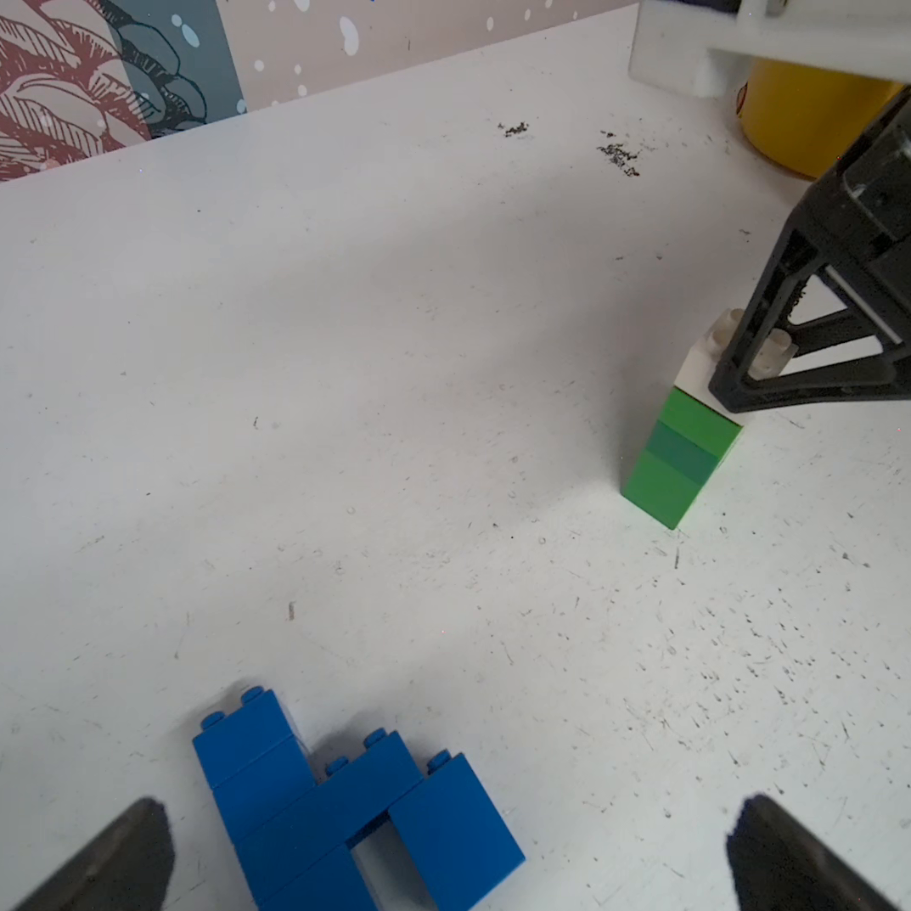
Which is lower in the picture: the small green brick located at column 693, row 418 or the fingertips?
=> The fingertips.
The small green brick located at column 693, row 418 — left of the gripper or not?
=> Nope.
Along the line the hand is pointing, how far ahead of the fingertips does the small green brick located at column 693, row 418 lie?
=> Approximately 17.1 cm.
